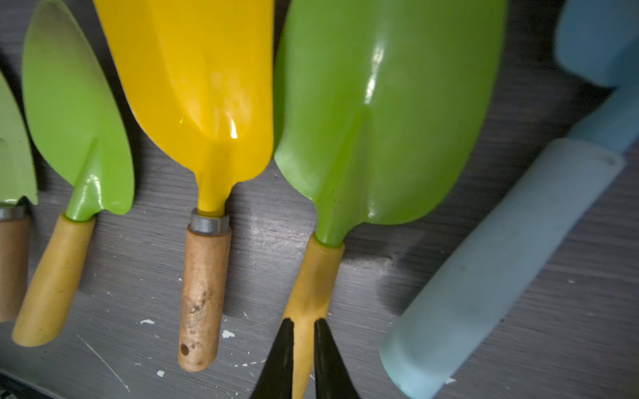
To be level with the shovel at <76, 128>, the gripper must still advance 6 centimetres.
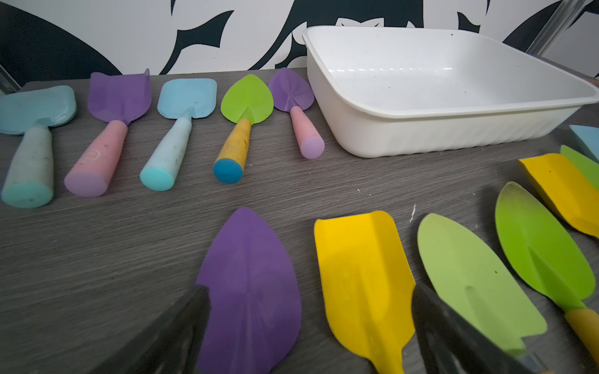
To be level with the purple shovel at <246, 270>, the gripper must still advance 4 centimetres.
